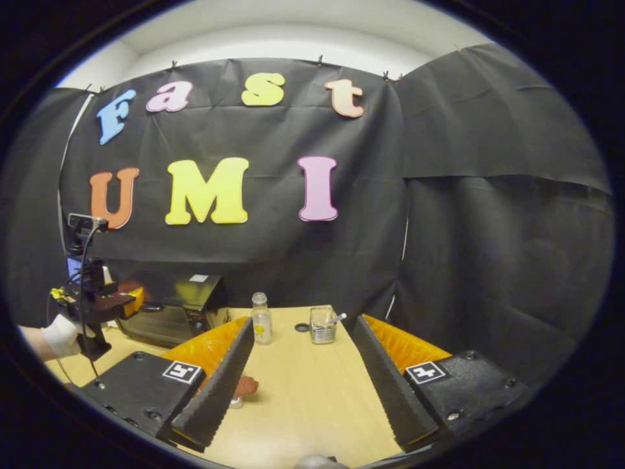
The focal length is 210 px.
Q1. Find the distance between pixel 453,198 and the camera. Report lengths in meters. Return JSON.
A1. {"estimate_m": 0.62}

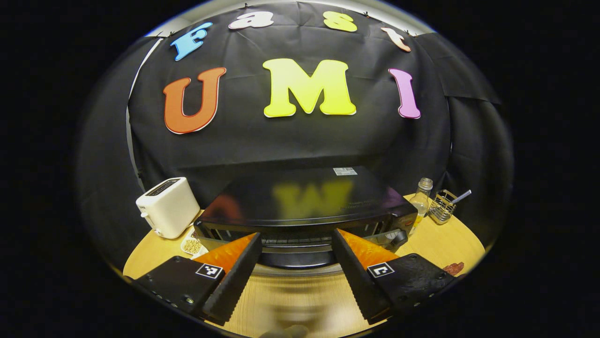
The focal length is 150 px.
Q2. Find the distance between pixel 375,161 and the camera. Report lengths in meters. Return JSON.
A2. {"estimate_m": 0.53}

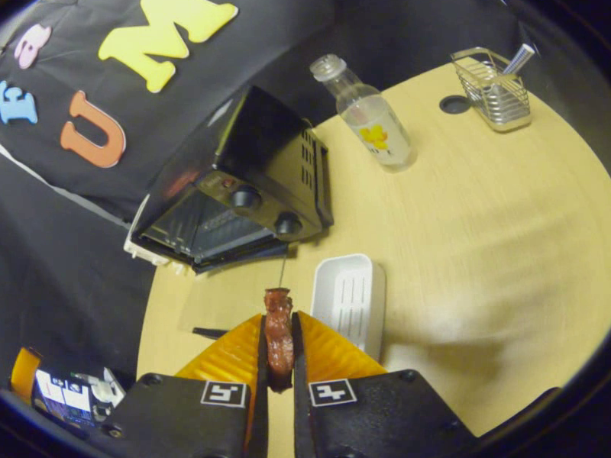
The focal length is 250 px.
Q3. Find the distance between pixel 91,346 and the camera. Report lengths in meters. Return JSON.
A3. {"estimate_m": 0.66}

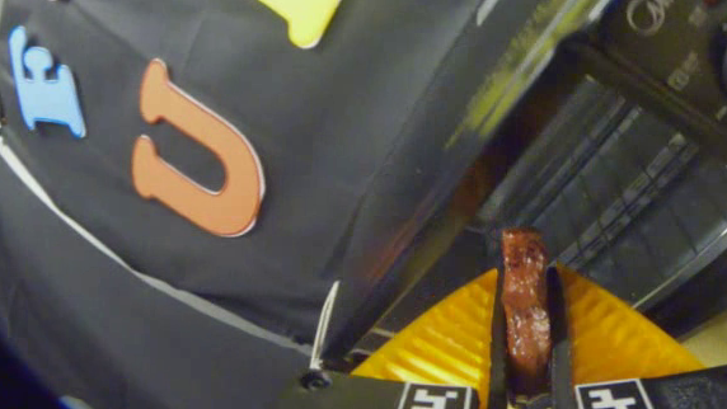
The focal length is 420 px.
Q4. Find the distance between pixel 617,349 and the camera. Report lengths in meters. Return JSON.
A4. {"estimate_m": 0.08}

